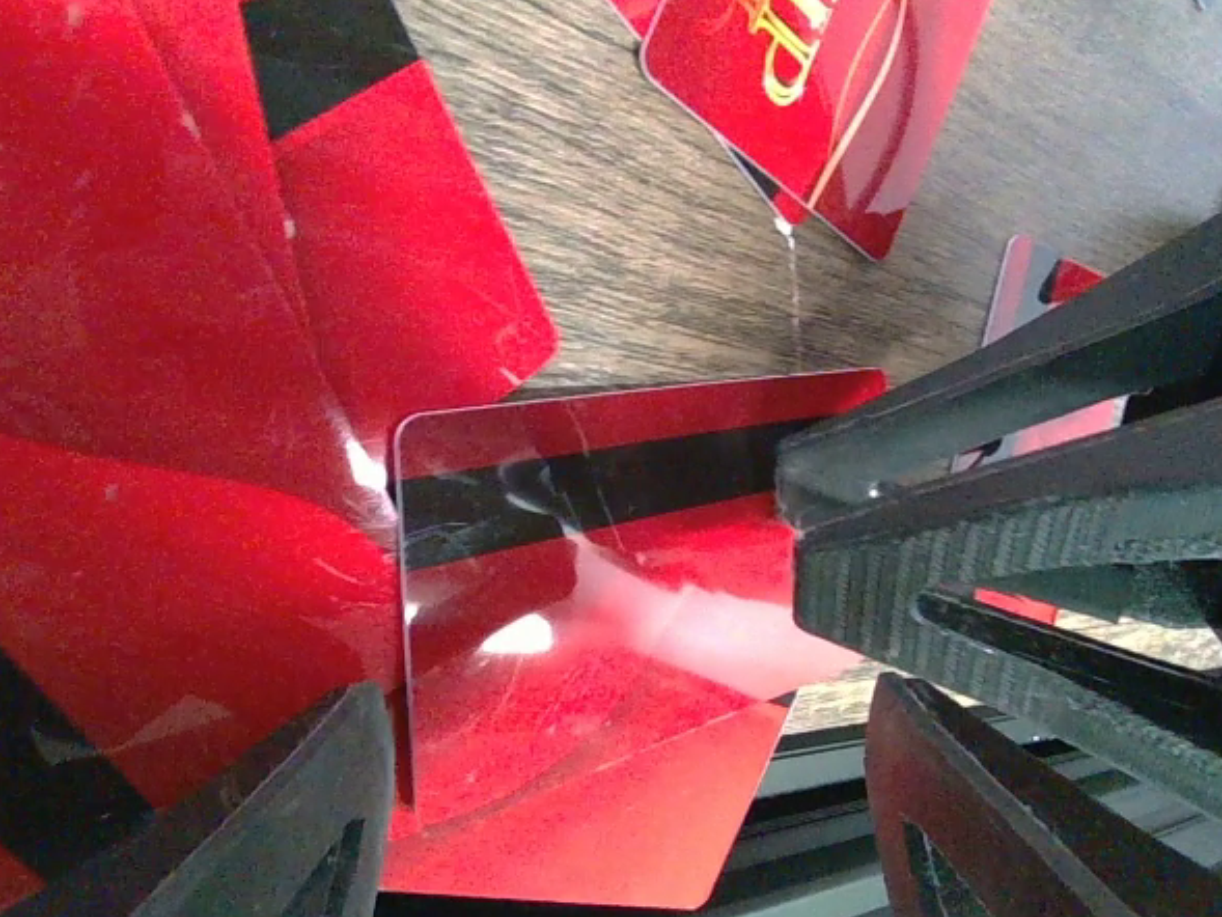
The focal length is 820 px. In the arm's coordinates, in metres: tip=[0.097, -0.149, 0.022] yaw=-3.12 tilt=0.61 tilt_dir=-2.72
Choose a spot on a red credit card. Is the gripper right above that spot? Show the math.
Red credit card: at (797, 40)
Going straight down, the gripper lands at: (556, 665)
Offset right in the picture ≈ 0.040 m
Offset up in the picture ≈ 0.083 m
Picture right, in the arm's axes = (cos(yaw), sin(yaw)) = (cos(-3.12), sin(-3.12)) = (-1.000, -0.022)
Picture up, in the arm's axes = (-sin(yaw), cos(yaw)) = (0.022, -1.000)
Move = offset right × picture right + offset up × picture up = 0.040 × (-1.000, -0.022) + 0.083 × (0.022, -1.000) = (-0.038, -0.084) m
Target = tip + move = (0.097, -0.149) + (-0.038, -0.084) = (0.059, -0.233) m
Distance to move = √((-0.038)² + (-0.084)²) = 0.092 m
Lined up (within 0.02 m)? 0.092 ≥ 0.02, so no
